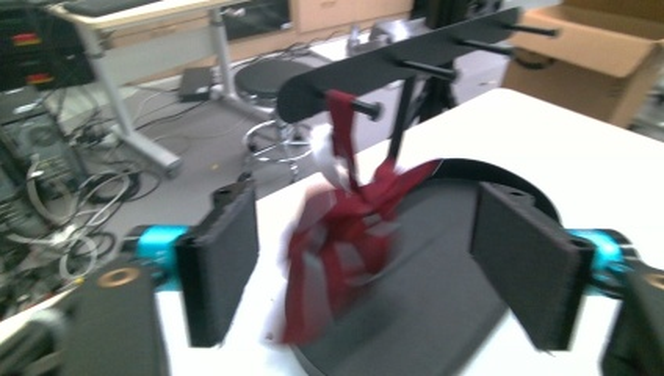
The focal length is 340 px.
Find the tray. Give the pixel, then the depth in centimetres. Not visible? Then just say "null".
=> (437, 312), 28.0 centimetres
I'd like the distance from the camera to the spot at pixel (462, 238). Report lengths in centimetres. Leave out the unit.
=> 34.2
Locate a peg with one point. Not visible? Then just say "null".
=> (368, 108)
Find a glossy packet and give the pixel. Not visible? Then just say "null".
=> null
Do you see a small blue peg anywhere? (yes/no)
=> no
